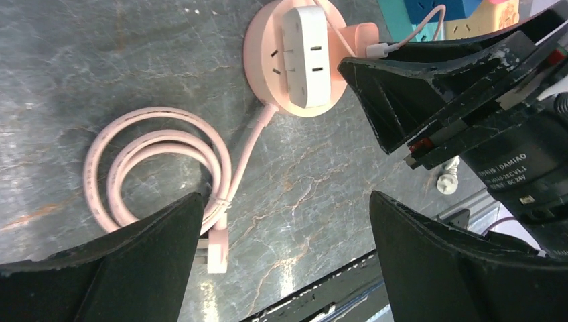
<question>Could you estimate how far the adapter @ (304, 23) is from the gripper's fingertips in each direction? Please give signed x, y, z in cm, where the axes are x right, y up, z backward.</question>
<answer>1.2, 10.3, -2.7</answer>
